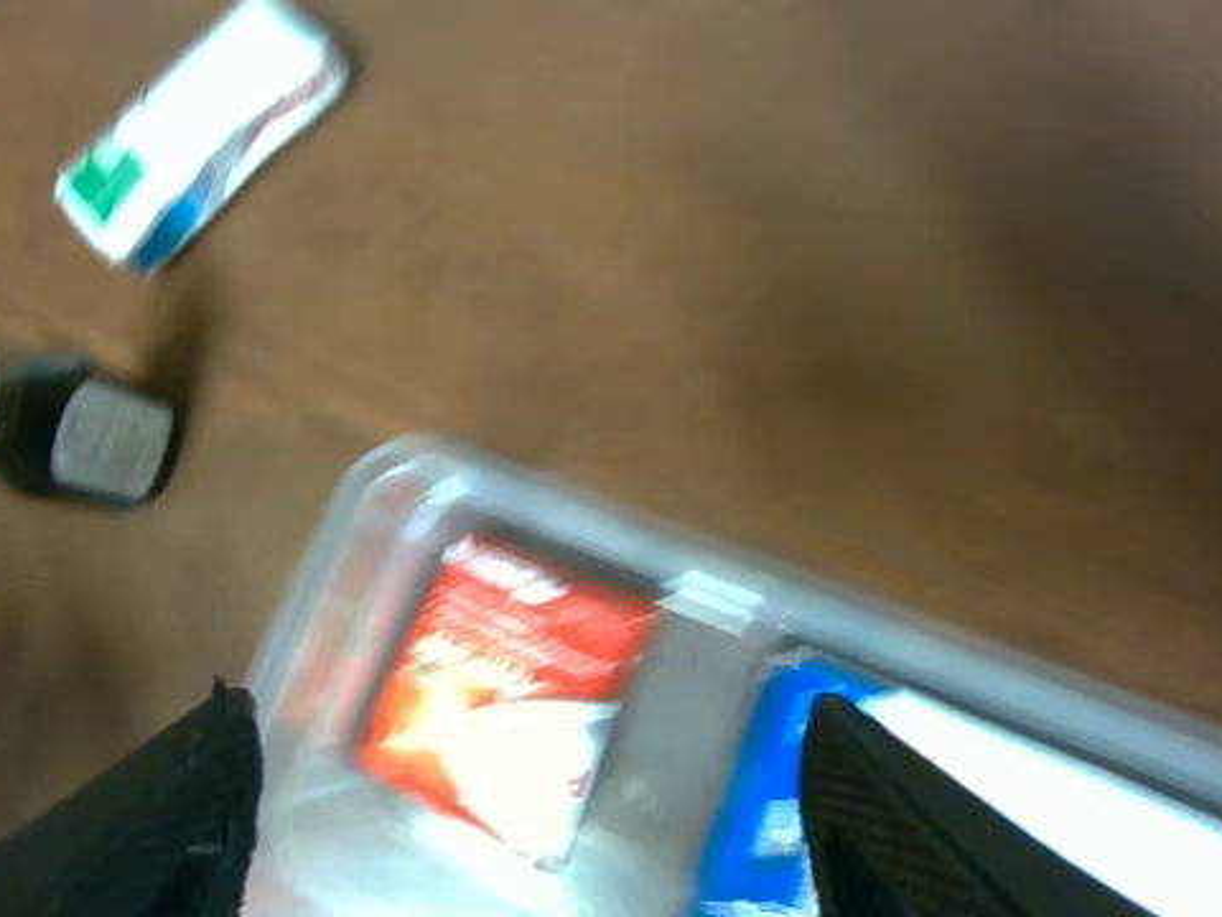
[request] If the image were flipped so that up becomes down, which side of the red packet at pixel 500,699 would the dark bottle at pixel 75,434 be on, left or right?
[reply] Left.
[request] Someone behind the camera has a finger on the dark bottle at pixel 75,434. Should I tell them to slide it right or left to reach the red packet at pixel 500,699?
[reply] Right.
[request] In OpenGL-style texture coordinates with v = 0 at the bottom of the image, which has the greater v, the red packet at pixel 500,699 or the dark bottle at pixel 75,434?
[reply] The dark bottle.
